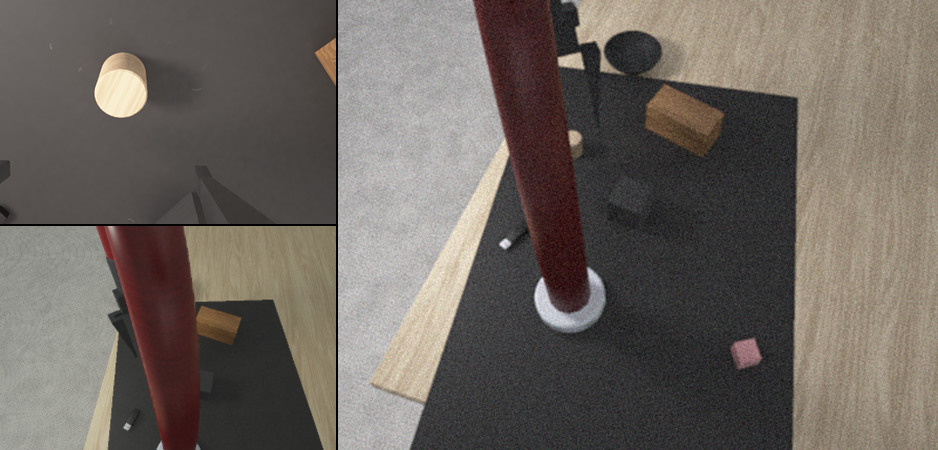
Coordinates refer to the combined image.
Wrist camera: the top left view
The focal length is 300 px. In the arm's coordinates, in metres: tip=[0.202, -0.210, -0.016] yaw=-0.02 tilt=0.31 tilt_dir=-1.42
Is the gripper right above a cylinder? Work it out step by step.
Cylinder: at (121, 85)
Where the gripper would land: (112, 103)
Gap right in the picture ≈ 0.008 m
Gap up in the picture ≈ 0.026 m
Picture right, in the arm's axes = (cos(yaw), sin(yaw)) = (cos(-0.02), sin(-0.02)) = (1.000, -0.020)
Picture up, in the arm's axes = (-sin(yaw), cos(yaw)) = (0.020, 1.000)
Move = gap right × picture right + gap up × picture up = 0.008 × (1.000, -0.020) + 0.026 × (0.020, 1.000) = (0.009, 0.026) m
Goal = tip + move = (0.202, -0.210) + (0.009, 0.026) = (0.211, -0.184) m
Distance to move = √(0.009² + 0.026²) = 0.028 m
Lined up (within 0.02 m)? 0.028 ≥ 0.02, so no
